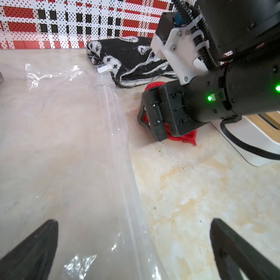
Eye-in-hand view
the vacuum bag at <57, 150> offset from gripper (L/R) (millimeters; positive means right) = -114
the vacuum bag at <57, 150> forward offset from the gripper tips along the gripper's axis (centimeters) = 14.4
